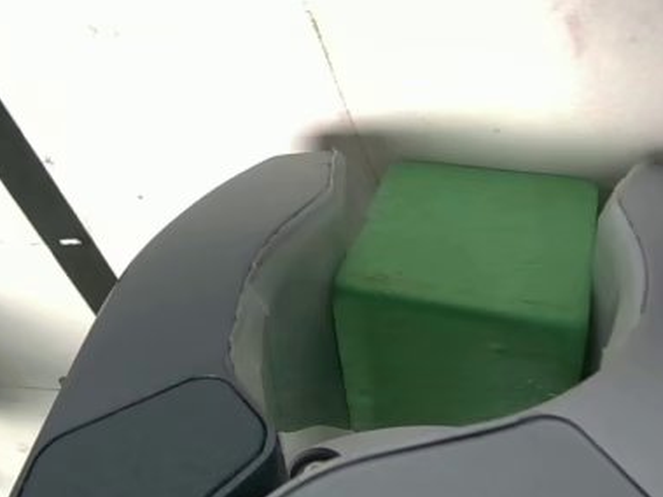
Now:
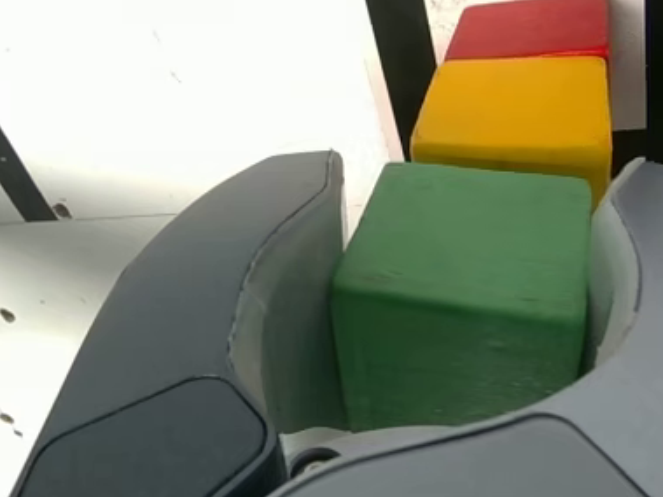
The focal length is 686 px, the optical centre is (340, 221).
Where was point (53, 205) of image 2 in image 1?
hidden
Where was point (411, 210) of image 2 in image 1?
moved
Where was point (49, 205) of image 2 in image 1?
hidden
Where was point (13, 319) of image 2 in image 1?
hidden
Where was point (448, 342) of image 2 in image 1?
on the gripper
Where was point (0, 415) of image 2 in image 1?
out of view
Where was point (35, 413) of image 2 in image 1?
out of view
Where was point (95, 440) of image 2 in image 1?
on the gripper
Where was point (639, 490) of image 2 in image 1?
on the gripper
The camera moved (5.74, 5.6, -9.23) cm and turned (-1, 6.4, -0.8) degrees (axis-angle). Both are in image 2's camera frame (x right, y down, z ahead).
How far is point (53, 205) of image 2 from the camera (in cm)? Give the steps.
Same point in image 1: hidden, so can't triangulate
Depth by eye ≈ 31.0 cm
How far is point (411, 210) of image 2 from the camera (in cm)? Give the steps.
Same point in image 1: it moved, so can't triangulate
Depth by eye ≈ 12.1 cm
